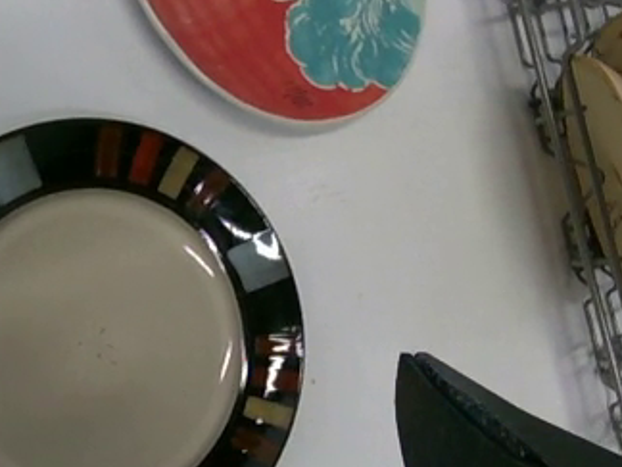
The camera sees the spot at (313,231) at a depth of 45.9 centimeters.
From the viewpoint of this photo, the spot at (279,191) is 44.8 centimeters away.
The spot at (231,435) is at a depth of 39.0 centimeters.
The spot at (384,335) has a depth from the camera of 48.2 centimeters.
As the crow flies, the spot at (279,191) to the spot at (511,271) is 20.2 centimeters.
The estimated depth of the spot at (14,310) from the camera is 33.7 centimeters.
